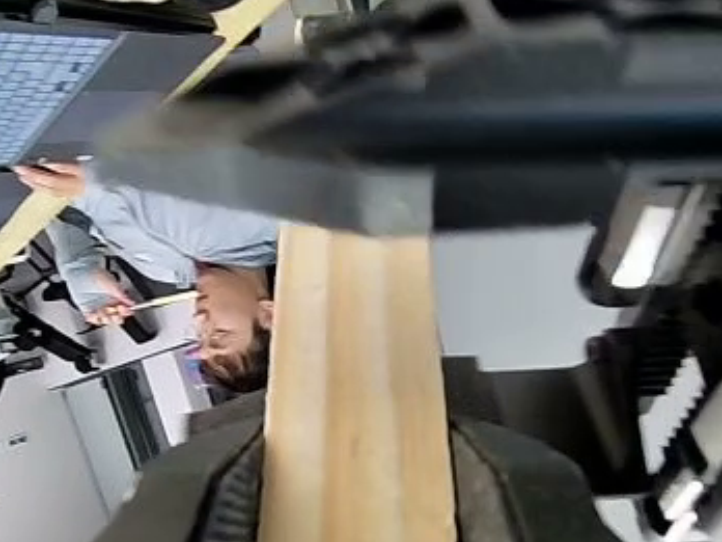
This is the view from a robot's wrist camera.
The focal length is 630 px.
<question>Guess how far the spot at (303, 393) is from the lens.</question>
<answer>Approx. 9.9 cm.</answer>
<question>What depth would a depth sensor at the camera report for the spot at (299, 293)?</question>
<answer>Approx. 11.1 cm.</answer>
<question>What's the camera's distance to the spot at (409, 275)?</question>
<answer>Approx. 11.3 cm.</answer>
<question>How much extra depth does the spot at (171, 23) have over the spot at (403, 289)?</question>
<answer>Approx. 55.0 cm.</answer>
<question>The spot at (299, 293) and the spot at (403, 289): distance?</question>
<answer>Approx. 1.8 cm.</answer>
